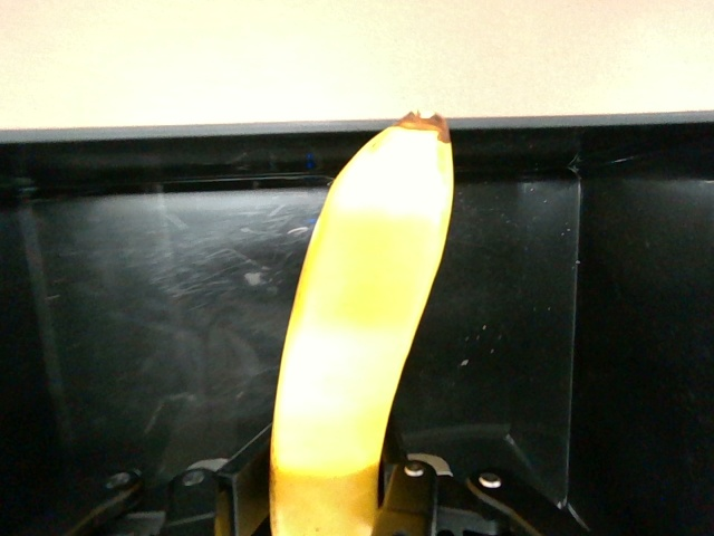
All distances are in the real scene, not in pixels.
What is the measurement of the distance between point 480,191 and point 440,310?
0.235ft

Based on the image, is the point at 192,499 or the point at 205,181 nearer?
the point at 192,499

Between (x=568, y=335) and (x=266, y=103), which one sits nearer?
(x=266, y=103)

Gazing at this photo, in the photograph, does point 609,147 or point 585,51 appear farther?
point 585,51

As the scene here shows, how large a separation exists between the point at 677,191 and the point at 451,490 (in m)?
0.169

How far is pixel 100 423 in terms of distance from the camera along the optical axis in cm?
24.5

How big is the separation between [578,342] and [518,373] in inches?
1.59

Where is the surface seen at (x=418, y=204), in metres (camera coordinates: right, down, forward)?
(0.015, -0.017, 0.109)

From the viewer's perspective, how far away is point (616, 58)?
0.236 metres

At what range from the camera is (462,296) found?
25.2cm

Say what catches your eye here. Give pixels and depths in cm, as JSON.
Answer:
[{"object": "yellow banana", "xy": [357, 334], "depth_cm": 11.6}, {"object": "black box", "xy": [169, 302], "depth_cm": 23.6}]

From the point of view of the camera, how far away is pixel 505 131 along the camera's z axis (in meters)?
0.149

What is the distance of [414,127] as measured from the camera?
0.107m

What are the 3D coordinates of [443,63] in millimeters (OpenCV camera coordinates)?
(44, -111, 228)

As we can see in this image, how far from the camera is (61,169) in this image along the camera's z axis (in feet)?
0.611

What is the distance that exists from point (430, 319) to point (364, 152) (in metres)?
0.159

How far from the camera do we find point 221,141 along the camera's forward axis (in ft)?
0.476

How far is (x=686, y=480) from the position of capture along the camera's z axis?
197 millimetres
